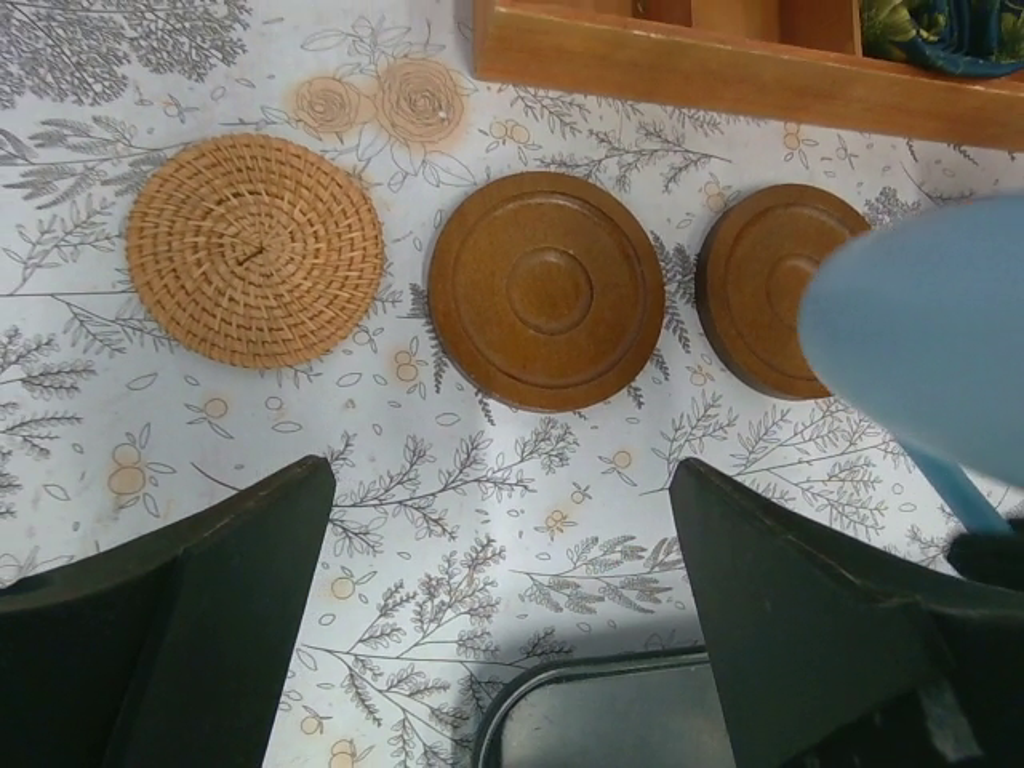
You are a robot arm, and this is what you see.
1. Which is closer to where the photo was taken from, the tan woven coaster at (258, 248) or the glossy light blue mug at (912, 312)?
The glossy light blue mug
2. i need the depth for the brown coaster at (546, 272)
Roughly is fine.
28 centimeters
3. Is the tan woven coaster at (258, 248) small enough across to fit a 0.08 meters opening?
No
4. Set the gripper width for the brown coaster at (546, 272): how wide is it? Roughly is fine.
11 centimeters
